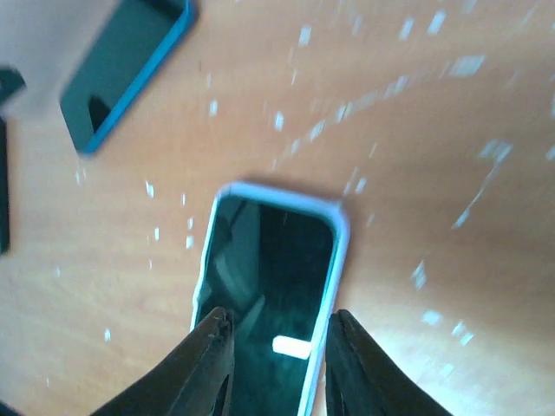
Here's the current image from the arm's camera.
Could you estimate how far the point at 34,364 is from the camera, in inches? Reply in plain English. The distance between the lens and the point at 34,364 is 11.6 in.
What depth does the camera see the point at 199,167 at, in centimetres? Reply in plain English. Looking through the camera, the point at 199,167 is about 21.0 cm away.
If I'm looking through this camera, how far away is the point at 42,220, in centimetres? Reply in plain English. In camera coordinates, the point at 42,220 has a depth of 30.0 cm.
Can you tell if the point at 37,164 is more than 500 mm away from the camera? no
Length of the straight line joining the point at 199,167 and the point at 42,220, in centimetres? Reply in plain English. distance from the point at 199,167 to the point at 42,220 is roughly 18.9 cm
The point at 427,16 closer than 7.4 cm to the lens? no
